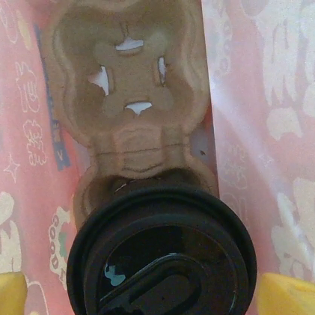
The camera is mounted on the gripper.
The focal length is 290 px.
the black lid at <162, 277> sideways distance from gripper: 8 millimeters right.
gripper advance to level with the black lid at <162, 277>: 23 millimeters.
